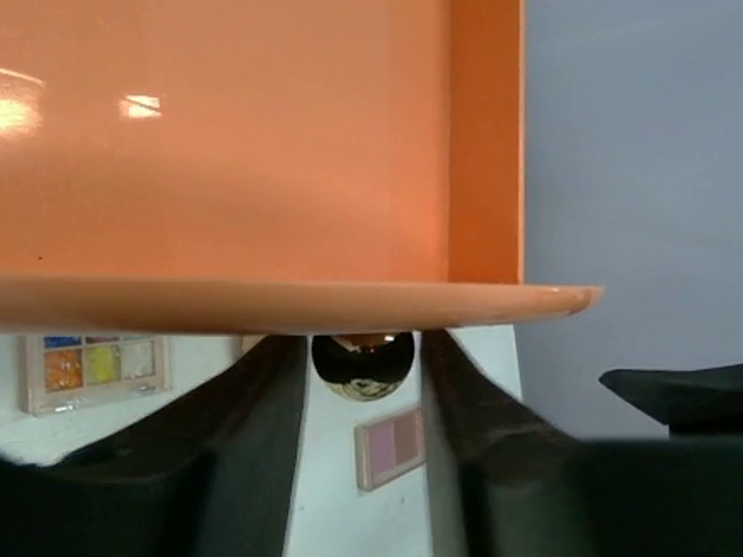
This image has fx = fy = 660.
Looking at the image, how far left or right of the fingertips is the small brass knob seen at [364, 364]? The arm's lateral step to align the jaws with the small brass knob seen at [364, 364] is 1 millimetre right.
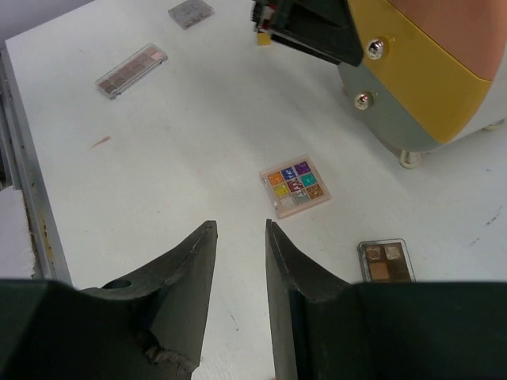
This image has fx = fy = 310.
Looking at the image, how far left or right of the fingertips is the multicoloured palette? The arm's lateral step to align the jaws with the multicoloured palette is 59 millimetres right.
